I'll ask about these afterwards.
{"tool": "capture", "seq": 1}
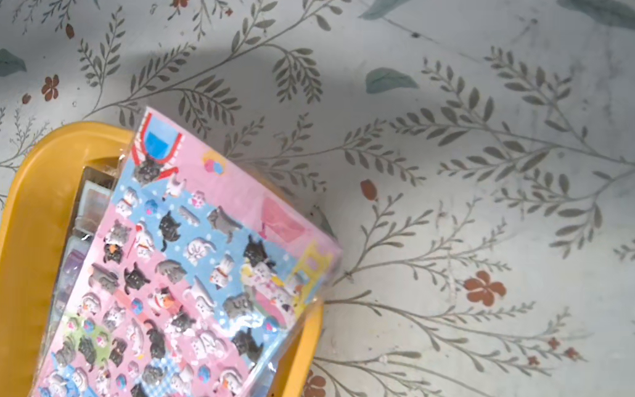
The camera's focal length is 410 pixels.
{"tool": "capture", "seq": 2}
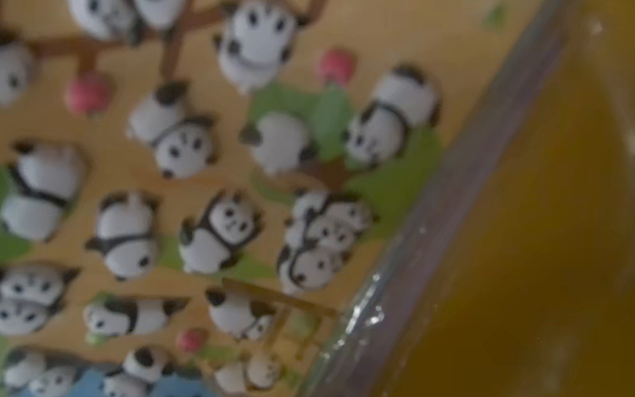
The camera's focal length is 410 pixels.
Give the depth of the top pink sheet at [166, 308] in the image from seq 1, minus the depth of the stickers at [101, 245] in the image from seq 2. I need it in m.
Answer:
0.099 m
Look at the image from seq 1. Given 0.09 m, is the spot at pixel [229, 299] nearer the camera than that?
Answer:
no
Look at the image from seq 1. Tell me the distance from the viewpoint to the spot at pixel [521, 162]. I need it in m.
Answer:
0.201 m
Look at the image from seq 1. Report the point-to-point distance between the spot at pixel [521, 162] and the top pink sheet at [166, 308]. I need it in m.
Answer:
0.160 m
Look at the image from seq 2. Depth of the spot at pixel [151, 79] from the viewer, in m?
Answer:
0.054 m
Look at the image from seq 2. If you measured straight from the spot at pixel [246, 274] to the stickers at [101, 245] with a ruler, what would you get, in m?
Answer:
0.025 m
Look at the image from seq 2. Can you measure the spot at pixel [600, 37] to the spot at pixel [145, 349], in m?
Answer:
0.086 m
